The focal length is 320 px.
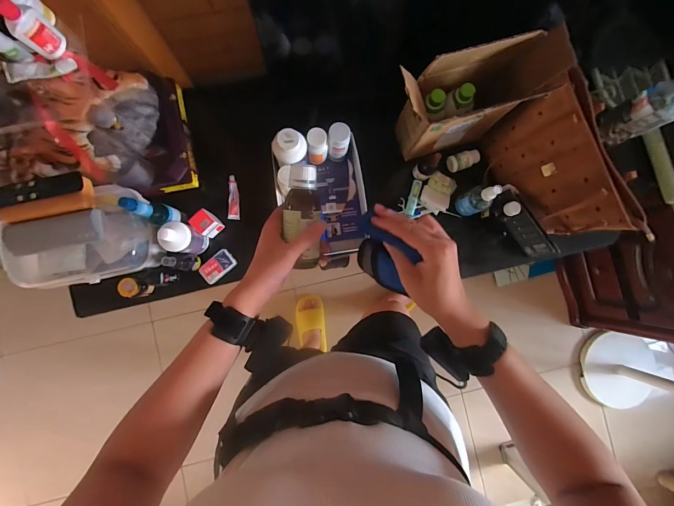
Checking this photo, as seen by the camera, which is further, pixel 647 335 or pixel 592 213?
pixel 647 335

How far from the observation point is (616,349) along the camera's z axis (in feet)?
4.342

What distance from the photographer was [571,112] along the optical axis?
607 mm

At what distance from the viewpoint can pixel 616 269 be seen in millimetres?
1095

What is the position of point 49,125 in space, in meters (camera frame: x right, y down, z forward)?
(-0.509, -0.225, 0.566)

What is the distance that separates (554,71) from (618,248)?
786 mm

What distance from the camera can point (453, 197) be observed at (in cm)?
82.2

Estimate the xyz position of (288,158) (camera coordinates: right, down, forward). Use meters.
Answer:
(-0.105, -0.202, 0.683)

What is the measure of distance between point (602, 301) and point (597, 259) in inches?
6.44

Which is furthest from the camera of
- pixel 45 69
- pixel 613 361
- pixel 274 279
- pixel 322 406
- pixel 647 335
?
pixel 613 361

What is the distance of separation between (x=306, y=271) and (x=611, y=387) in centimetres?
138.7

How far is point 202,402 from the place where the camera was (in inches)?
13.92

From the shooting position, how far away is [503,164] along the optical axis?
74.7 centimetres

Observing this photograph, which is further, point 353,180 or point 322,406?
point 353,180

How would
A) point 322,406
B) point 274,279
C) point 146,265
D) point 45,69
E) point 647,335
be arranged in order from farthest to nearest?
point 647,335
point 146,265
point 45,69
point 274,279
point 322,406

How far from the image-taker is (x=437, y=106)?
25.45 inches

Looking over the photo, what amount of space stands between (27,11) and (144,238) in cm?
37.6

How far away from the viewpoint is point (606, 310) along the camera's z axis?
1181 millimetres

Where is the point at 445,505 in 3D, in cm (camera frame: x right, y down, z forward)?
(7.1, 16.6, 21.1)

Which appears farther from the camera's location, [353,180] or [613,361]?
[613,361]

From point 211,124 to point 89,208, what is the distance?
42.8cm

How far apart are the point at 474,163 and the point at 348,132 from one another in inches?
12.77

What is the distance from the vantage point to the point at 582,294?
1259 millimetres
